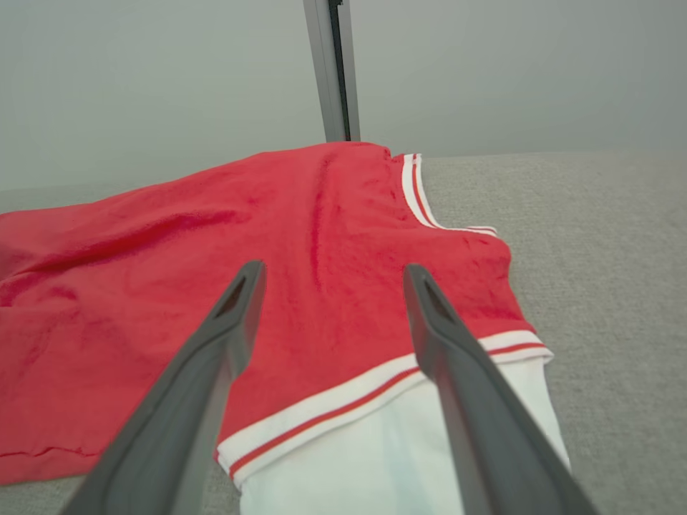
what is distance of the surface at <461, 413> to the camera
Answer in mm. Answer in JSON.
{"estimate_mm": 69}
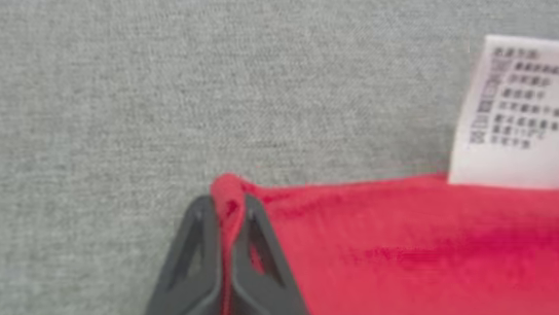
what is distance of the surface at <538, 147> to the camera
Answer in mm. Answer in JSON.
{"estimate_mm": 115}
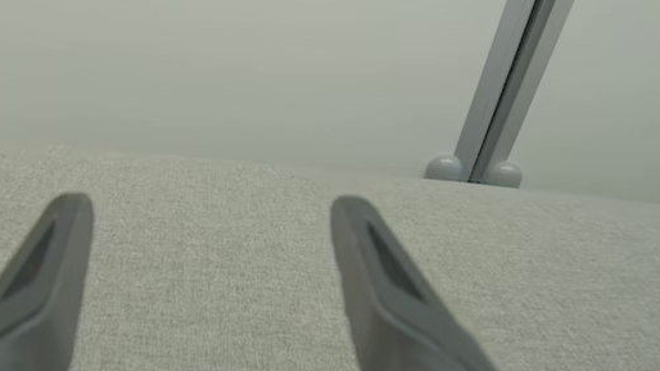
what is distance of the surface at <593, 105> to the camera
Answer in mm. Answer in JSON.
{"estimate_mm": 735}
